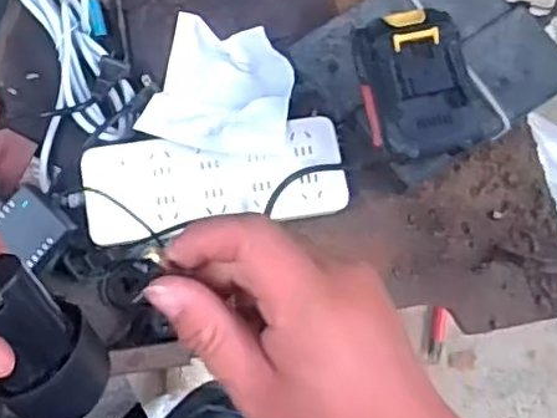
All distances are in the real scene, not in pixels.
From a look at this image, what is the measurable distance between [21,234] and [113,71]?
0.547 feet

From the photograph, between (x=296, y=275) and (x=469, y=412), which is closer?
(x=296, y=275)

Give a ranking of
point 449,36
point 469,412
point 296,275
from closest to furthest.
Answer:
1. point 296,275
2. point 449,36
3. point 469,412

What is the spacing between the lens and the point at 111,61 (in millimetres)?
630

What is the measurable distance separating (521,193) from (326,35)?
0.737 feet

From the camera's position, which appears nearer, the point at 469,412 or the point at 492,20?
the point at 492,20

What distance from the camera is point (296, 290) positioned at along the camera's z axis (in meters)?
0.29

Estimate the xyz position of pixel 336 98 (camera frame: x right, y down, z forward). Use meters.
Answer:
(0.049, -0.096, 0.635)

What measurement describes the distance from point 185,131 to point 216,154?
0.111ft

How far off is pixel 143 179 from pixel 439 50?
0.26 meters

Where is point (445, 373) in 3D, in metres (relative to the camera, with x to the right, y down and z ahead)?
(0.287, 0.283, 1.410)

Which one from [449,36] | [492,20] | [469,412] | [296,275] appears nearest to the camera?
[296,275]

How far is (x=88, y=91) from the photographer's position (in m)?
0.62

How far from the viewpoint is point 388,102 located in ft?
1.86

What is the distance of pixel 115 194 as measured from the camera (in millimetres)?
614

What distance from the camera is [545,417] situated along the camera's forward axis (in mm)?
1452

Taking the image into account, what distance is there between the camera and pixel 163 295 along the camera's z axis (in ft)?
0.98

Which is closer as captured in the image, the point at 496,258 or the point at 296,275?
the point at 296,275

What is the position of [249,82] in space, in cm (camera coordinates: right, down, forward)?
(-2.7, -11.7, 66.8)

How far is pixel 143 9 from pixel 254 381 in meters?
0.47

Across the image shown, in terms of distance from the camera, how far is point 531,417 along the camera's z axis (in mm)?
1455

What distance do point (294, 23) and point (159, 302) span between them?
42.9cm

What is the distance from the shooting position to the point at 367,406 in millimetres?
298
